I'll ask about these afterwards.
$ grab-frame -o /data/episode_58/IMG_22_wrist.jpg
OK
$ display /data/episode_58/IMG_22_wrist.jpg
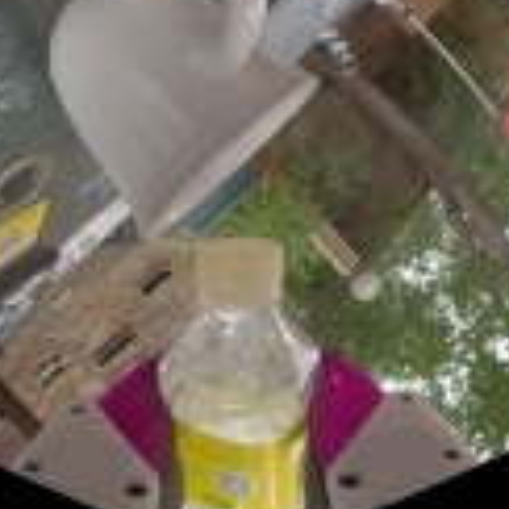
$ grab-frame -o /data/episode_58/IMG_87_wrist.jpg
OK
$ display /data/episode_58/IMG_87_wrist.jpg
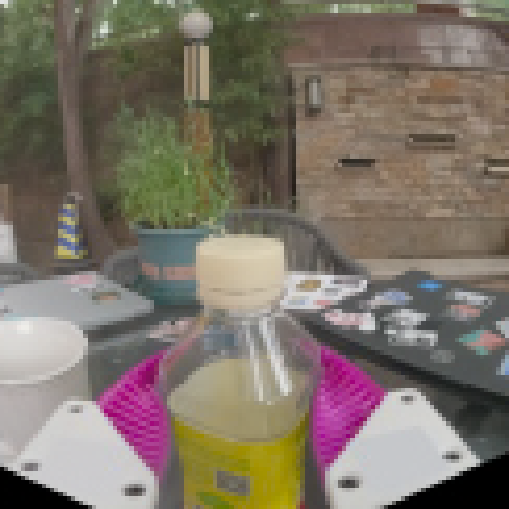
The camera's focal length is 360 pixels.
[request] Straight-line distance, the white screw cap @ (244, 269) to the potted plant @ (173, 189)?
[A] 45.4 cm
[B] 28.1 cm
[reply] A
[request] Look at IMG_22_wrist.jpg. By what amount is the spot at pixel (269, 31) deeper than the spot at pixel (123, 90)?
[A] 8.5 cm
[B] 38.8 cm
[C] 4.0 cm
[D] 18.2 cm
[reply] D
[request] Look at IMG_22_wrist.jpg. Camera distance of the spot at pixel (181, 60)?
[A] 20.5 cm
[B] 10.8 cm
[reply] B
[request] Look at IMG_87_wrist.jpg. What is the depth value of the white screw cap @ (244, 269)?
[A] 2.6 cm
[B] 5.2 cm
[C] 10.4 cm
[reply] C
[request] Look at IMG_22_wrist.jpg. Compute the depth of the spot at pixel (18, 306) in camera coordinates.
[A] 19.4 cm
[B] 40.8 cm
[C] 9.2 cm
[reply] B
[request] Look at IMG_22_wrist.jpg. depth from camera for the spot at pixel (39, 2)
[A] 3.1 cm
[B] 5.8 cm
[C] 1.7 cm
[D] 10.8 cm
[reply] D
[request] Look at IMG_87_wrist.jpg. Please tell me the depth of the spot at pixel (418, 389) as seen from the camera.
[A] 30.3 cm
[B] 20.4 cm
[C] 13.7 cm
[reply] A
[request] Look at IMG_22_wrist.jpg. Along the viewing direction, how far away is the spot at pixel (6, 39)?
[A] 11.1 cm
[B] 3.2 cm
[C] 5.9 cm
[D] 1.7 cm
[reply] A
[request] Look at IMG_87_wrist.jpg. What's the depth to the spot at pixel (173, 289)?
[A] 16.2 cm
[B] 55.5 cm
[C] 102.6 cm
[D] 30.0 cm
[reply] B
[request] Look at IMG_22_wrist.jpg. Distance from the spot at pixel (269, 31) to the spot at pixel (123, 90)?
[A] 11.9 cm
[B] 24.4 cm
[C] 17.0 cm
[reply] B
